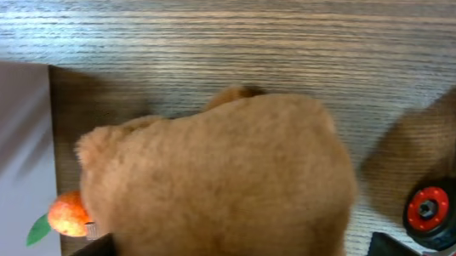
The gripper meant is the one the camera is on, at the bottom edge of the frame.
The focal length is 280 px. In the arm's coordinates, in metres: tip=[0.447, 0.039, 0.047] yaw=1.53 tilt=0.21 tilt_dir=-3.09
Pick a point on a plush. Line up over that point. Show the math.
Plush: at (219, 187)
Where the gripper would land: (248, 244)
Offset right in the image ≈ -0.008 m
Offset up in the image ≈ 0.024 m
Image right, in the arm's axes = (cos(yaw), sin(yaw)) = (cos(1.53), sin(1.53)) = (0.041, 0.999)
Image up, in the arm's axes = (-sin(yaw), cos(yaw)) = (-0.999, 0.041)
Move = offset right × image right + offset up × image up = -0.008 × (0.041, 0.999) + 0.024 × (-0.999, 0.041) = (-0.024, -0.007) m
Goal = tip + move = (0.447, 0.039) + (-0.024, -0.007) = (0.423, 0.032) m
Distance to move = √((-0.024)² + (-0.007)²) = 0.025 m
Already lined up (within 0.02 m)? 0.025 ≥ 0.02, so no
